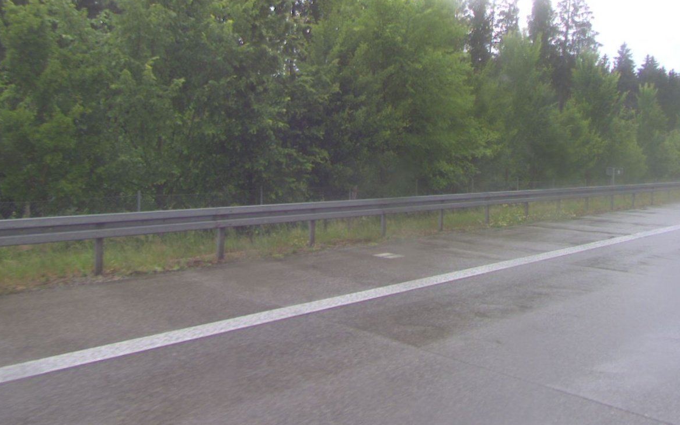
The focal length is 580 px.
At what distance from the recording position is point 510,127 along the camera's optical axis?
21.5m

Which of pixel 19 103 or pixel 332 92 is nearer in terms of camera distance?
pixel 19 103

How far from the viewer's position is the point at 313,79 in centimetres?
1331

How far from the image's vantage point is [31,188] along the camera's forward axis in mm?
9818

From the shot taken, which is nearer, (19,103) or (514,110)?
(19,103)

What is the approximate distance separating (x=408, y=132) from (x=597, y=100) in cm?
1458

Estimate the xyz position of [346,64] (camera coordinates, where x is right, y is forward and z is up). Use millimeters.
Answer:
(158, 14347, 3565)

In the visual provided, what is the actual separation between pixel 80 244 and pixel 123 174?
1.95 metres

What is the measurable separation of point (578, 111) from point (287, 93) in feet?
55.9

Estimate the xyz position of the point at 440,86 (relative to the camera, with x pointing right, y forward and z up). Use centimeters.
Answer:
(310, 1816, 377)

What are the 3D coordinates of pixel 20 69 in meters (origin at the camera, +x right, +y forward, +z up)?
(-5.61, 9.50, 2.39)

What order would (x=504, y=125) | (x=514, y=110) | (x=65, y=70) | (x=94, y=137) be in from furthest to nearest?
(x=514, y=110) > (x=504, y=125) > (x=94, y=137) > (x=65, y=70)

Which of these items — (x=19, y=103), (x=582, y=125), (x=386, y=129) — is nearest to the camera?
(x=19, y=103)

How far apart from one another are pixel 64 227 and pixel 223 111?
550cm

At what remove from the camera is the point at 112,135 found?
1049cm

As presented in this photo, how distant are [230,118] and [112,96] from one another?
264 centimetres

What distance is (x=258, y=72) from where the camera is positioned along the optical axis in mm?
12125

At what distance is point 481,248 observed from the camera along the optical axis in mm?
9987

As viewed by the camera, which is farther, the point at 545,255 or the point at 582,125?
the point at 582,125

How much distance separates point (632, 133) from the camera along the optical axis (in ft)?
97.4

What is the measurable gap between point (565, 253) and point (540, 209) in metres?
9.63

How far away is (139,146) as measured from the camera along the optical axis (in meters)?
10.5

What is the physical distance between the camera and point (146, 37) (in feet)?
35.7
